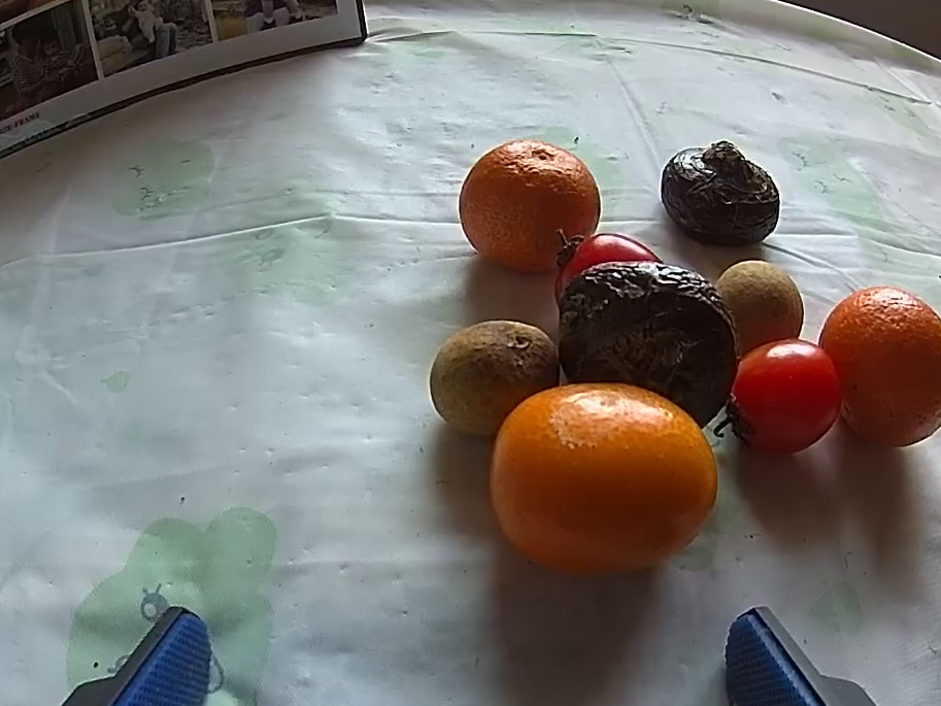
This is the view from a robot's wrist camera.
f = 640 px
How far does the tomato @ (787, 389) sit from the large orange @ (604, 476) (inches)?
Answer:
~2.2 inches.
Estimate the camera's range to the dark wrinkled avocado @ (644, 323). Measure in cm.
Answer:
~11.6 centimeters.
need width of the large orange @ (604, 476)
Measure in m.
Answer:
~0.039 meters.
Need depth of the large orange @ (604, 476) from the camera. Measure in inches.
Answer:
~3.9 inches.
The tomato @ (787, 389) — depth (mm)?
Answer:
~124 millimeters.
